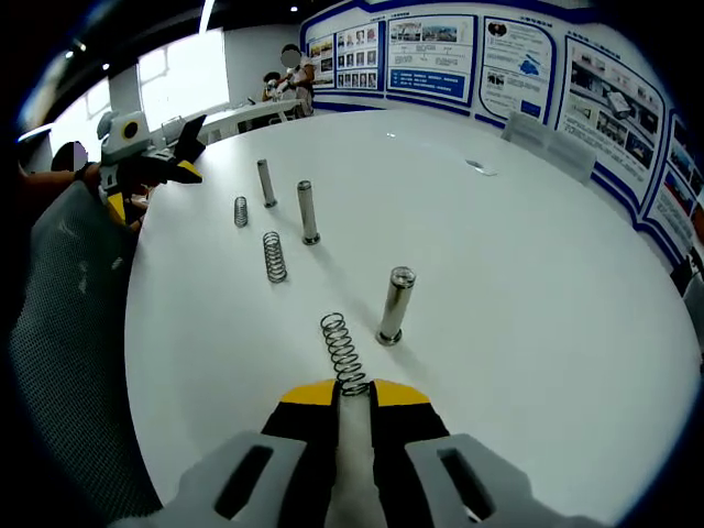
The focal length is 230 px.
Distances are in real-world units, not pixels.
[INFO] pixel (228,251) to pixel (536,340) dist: 28.6cm.
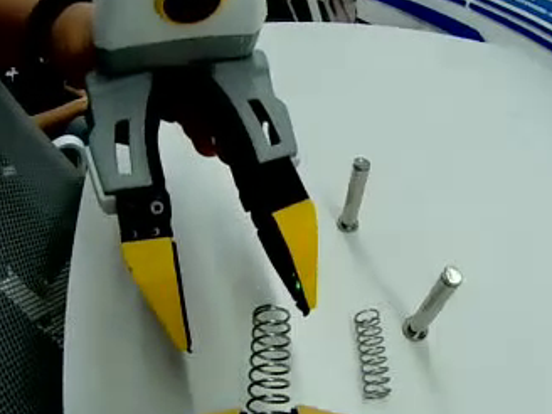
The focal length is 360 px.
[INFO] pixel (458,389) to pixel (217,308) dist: 15.5cm.
